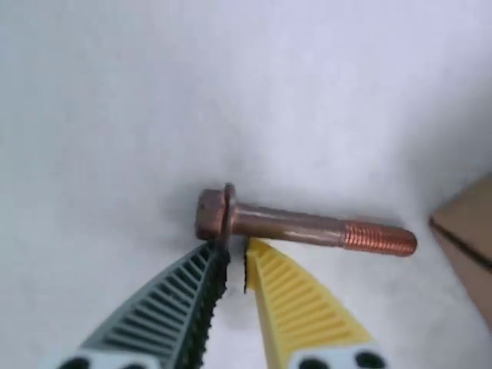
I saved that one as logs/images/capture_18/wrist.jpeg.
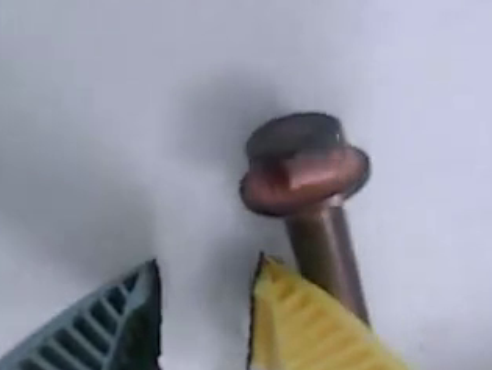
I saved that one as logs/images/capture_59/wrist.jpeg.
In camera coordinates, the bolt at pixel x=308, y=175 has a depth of 12.0 cm.
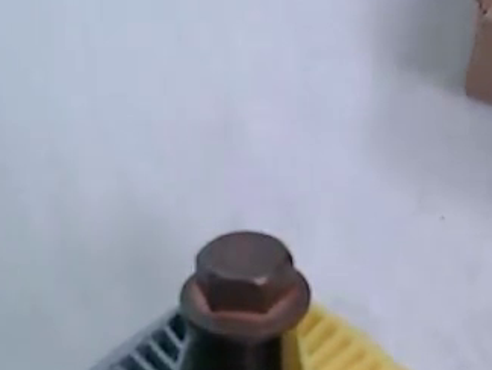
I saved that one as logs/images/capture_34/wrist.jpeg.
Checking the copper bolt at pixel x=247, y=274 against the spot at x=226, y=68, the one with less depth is the copper bolt at pixel x=247, y=274.
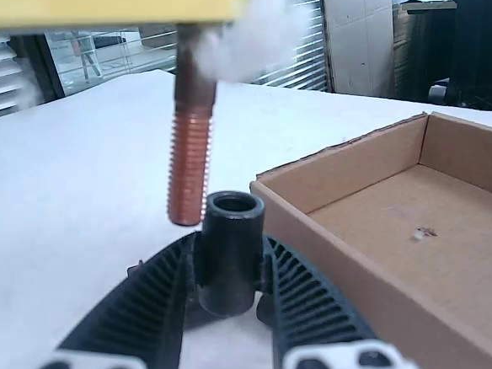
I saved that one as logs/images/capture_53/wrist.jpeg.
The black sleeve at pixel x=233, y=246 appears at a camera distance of 11.4 cm.
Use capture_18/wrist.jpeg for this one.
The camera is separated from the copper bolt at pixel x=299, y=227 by 13.2 cm.
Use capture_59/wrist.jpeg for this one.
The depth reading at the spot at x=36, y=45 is 11.1 cm.
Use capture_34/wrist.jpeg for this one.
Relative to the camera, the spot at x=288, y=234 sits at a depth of 18.6 cm.
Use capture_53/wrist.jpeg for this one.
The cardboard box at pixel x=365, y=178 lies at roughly 27.0 cm from the camera.
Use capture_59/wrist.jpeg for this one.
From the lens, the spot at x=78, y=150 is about 11.7 cm away.
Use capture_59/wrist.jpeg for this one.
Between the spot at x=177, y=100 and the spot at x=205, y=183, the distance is 1.6 cm.
